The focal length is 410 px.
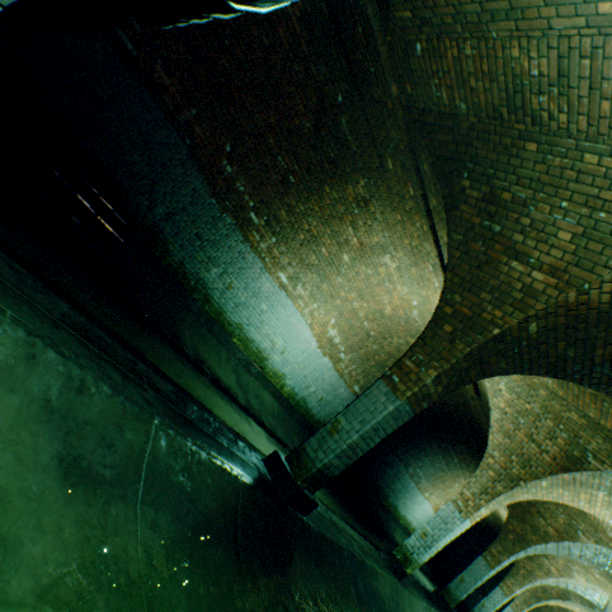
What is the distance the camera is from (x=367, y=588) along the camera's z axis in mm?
6009

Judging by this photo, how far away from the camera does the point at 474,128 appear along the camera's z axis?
478 cm

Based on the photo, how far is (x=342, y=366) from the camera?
38.5ft

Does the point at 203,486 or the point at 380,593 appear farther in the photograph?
the point at 380,593

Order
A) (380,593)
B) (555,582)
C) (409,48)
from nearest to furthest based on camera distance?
1. (409,48)
2. (380,593)
3. (555,582)

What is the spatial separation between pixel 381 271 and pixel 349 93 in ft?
13.2

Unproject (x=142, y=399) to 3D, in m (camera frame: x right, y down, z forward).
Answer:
(-1.27, 0.73, 3.12)

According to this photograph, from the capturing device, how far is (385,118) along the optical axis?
6.00 metres

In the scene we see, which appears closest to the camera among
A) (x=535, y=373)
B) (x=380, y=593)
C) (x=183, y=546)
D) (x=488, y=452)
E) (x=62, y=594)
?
(x=62, y=594)

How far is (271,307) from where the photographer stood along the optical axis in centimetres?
959

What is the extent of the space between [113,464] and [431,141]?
518 cm

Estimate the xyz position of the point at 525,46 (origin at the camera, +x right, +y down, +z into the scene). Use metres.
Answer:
(1.91, -2.25, 3.68)

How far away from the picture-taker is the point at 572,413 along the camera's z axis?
23.0ft

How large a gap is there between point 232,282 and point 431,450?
1197 centimetres

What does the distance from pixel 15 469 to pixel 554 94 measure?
15.9 feet

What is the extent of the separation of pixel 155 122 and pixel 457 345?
19.0 feet

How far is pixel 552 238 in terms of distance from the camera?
4.27 metres

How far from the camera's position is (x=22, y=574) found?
166 cm

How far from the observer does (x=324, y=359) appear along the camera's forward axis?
1127cm

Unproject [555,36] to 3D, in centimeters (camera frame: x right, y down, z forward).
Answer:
(201, -216, 341)

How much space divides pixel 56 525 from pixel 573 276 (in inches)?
184

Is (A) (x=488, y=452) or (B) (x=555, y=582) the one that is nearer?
(A) (x=488, y=452)

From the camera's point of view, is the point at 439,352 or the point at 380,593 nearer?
the point at 439,352
